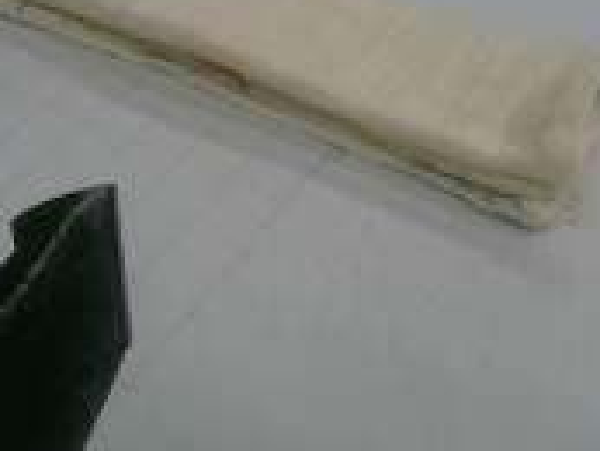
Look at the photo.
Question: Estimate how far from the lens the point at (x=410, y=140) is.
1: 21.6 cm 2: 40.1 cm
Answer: 1

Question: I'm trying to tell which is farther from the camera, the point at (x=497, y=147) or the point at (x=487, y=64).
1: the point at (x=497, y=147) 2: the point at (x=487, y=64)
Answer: 2

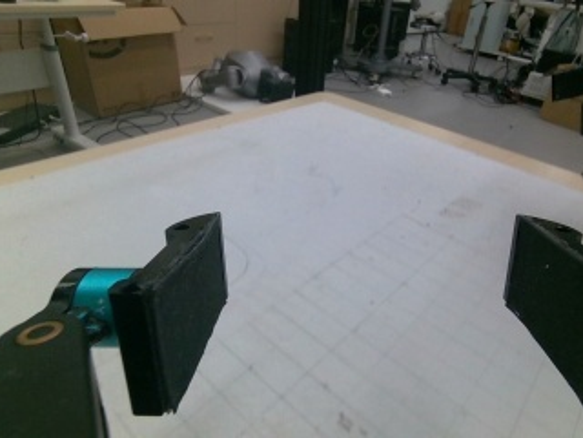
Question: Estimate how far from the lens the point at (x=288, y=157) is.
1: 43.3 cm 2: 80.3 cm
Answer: 1

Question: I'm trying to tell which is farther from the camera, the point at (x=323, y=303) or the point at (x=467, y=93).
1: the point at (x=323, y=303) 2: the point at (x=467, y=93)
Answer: 2

